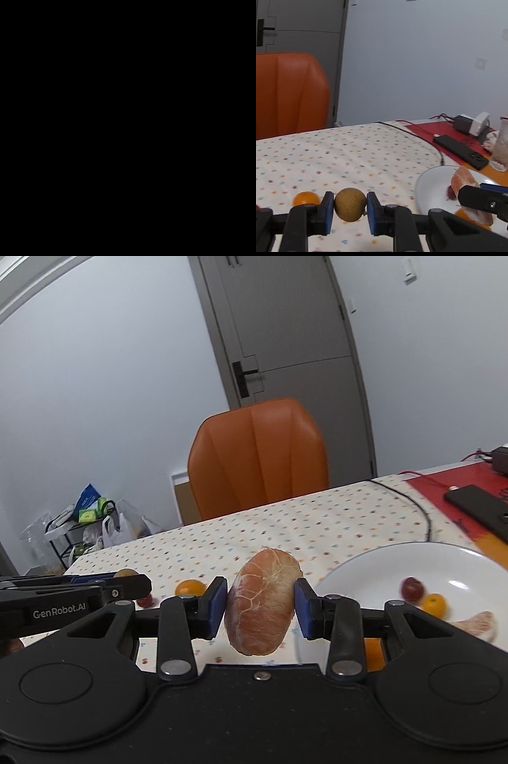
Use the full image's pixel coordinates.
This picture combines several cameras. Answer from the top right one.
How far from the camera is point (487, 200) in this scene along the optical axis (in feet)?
0.445

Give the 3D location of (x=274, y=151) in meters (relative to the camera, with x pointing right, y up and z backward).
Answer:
(-0.226, -0.051, -0.387)

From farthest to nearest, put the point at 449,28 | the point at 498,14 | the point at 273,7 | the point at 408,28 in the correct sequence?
the point at 273,7 > the point at 408,28 > the point at 449,28 > the point at 498,14

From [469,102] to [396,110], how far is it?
0.550 metres

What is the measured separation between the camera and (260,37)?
53.73 inches

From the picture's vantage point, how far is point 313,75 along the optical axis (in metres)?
0.877

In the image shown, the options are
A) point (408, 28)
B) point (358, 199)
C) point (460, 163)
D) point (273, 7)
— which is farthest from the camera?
point (273, 7)

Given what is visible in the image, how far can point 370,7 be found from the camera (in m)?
1.455

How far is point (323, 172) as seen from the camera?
1.161 ft

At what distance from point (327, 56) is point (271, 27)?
60.7 cm

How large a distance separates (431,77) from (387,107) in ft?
1.443

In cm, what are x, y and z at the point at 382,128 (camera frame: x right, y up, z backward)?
(0.1, -0.7, -58.8)

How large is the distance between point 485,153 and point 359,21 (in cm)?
150.4

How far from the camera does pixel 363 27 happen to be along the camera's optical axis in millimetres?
1571

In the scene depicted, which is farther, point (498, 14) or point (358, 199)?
point (498, 14)

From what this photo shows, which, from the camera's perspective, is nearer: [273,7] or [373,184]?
[373,184]

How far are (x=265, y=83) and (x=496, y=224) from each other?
3.168 ft

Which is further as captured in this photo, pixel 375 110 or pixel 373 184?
pixel 375 110

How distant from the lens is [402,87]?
1.320 m

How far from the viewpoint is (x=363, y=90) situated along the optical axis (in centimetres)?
167.6

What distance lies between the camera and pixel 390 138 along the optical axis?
537mm

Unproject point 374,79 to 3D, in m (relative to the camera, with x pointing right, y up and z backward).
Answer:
(-0.052, 0.358, -1.545)

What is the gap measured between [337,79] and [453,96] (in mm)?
1292
